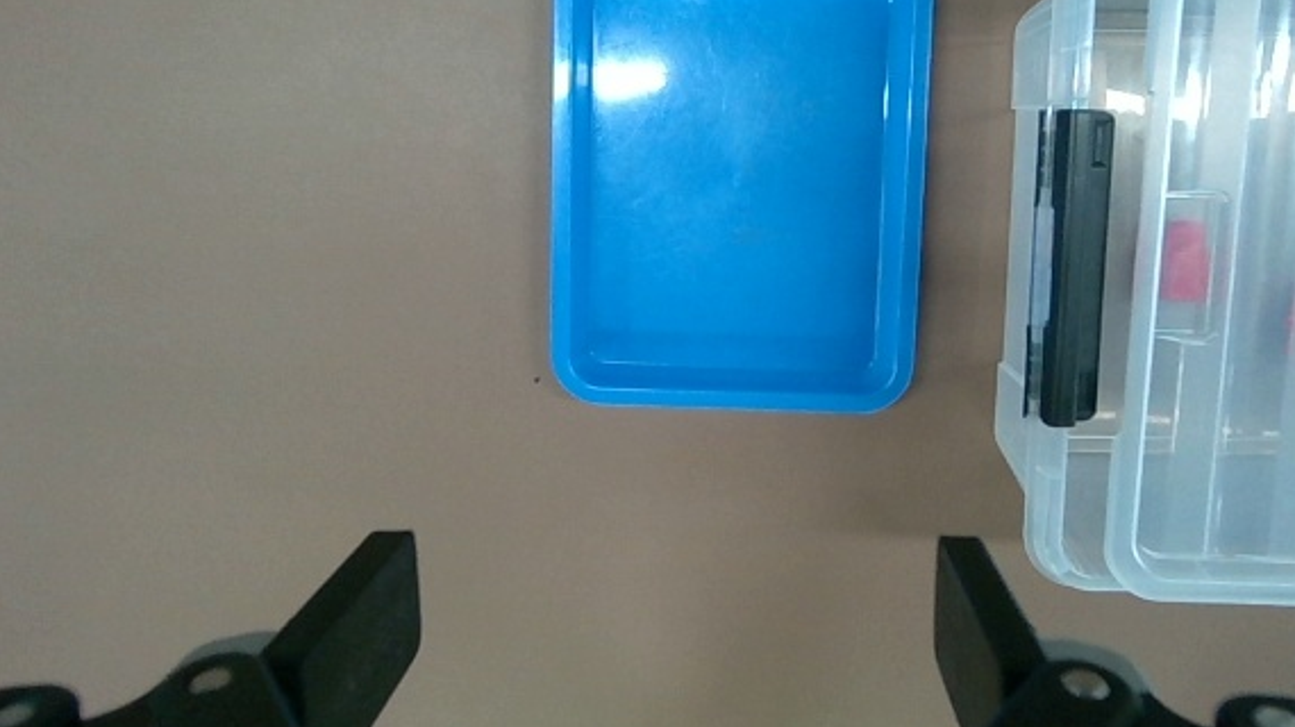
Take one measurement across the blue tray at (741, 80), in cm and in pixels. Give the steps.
Real size: about 26.5 cm
Opposite edges: (553, 170), (923, 179)
Size in pixels = sqrt((923 - 553)^2 + (179 - 170)^2) = 370 px
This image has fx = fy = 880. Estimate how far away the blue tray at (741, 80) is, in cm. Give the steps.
Depth = focal length * real size / size in pixels = 880 * 26.5 / 370 = 63.0 cm
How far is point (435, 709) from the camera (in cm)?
70.7
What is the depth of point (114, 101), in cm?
64.6
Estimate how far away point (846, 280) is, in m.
0.66
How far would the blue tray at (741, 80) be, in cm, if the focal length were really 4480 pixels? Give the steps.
Depth = focal length * real size / size in pixels = 4480 * 26.5 / 370 = 320.9 cm
